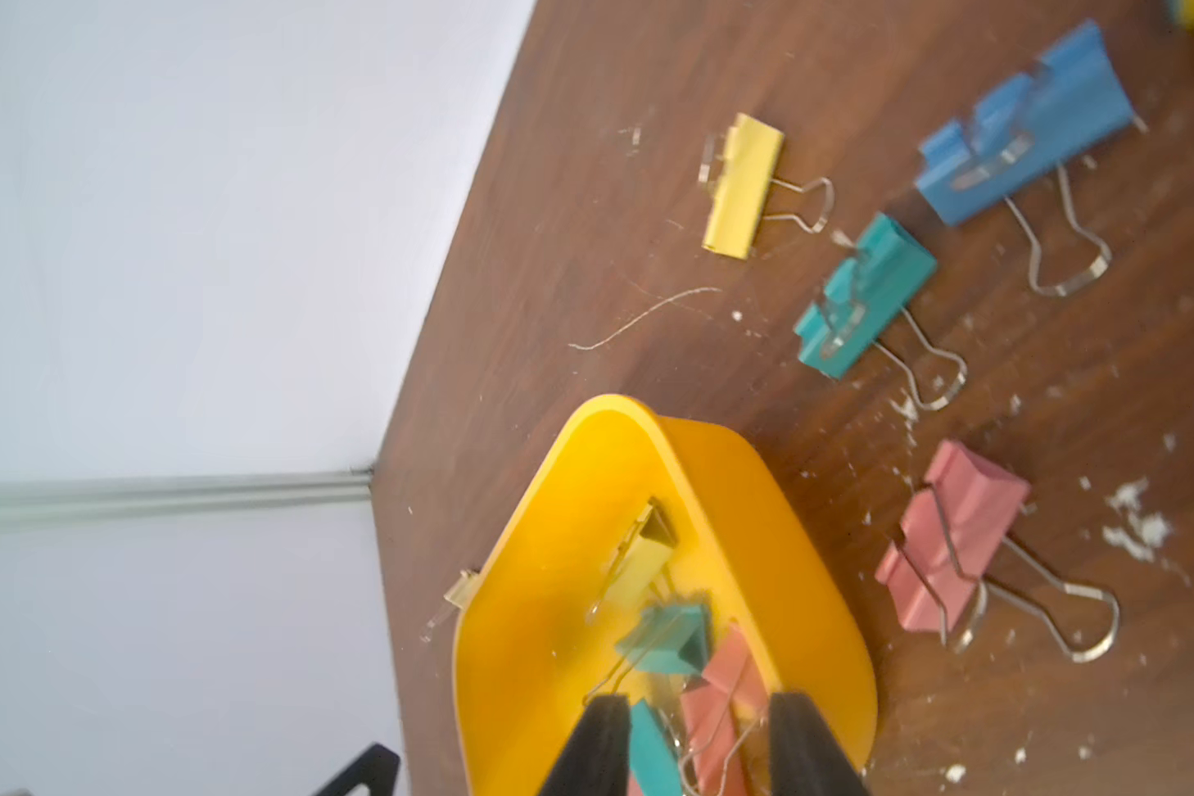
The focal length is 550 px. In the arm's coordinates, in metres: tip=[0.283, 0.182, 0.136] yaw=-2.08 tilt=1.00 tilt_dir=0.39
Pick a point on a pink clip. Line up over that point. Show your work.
Pink clip: at (951, 549)
Spot straight below the gripper: (979, 610)
Offset right in the image ≈ -0.002 m
Offset up in the image ≈ 0.018 m
Image right, in the arm's axes = (cos(yaw), sin(yaw)) = (cos(-2.08), sin(-2.08)) = (-0.487, -0.873)
Image up, in the arm's axes = (-sin(yaw), cos(yaw)) = (0.873, -0.487)
Move = offset right × image right + offset up × image up = -0.002 × (-0.487, -0.873) + 0.018 × (0.873, -0.487) = (0.017, -0.007) m
Goal = tip + move = (0.283, 0.182) + (0.017, -0.007) = (0.300, 0.175) m
Length of the move = √(0.017² + (-0.007)²) = 0.018 m
Lined up to begin with (within 0.02 m)? 0.018 < 0.02, so yes
